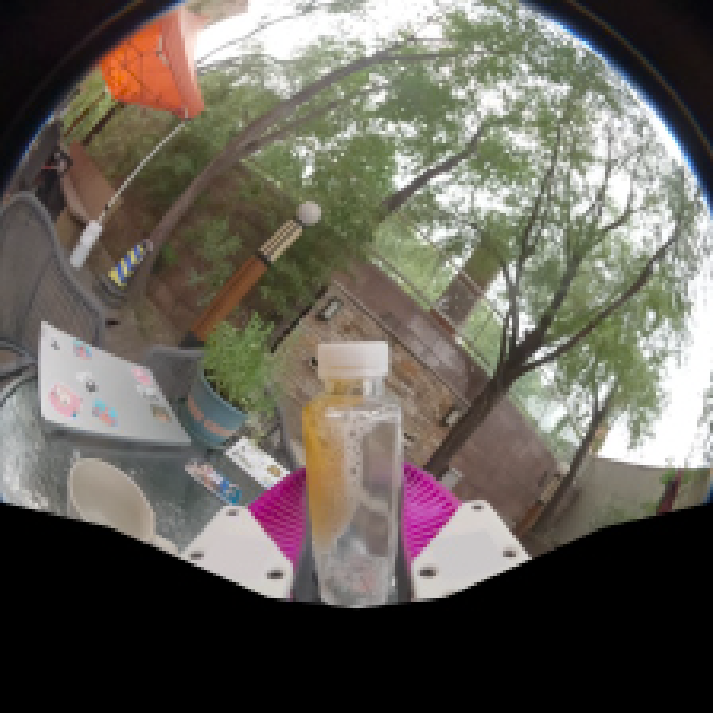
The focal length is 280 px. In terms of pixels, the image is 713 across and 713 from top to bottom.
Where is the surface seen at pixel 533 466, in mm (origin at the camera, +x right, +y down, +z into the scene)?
(3297, 2108, 4146)

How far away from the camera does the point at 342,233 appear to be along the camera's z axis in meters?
2.812

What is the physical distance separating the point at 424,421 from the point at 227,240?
324.9cm

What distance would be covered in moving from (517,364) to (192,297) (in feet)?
14.319

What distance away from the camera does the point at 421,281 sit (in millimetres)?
3322

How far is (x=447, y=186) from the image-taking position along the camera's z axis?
2.943 meters

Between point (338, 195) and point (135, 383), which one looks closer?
point (135, 383)

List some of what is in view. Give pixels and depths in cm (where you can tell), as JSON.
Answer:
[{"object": "trees", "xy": [479, 160], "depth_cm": 280.2}, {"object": "table", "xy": [52, 453]}, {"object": "capped bottle", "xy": [351, 479]}]

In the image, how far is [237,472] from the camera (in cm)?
52.0

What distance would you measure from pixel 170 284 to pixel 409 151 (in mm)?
3355

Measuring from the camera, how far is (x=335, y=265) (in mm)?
2845

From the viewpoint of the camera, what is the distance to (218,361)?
50.1cm

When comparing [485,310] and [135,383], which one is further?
[485,310]

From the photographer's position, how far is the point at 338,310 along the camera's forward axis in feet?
10.670

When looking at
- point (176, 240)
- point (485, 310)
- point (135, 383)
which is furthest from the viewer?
point (485, 310)

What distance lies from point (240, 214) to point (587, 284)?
16.450 feet

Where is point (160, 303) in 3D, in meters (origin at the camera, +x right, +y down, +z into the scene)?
(-2.341, -0.598, 2.644)

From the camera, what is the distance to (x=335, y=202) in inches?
109.23
